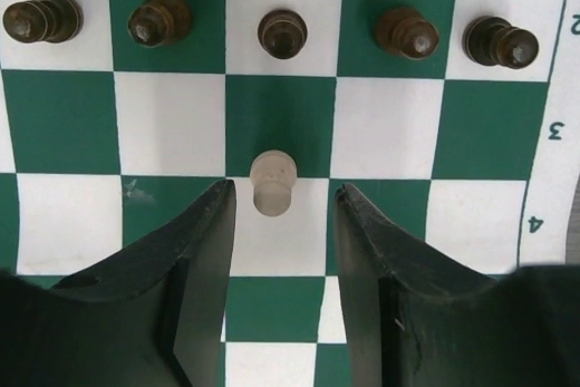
The Euclidean distance from the gripper fingertips to the board at pixel (16, 154) is 95 millimeters.
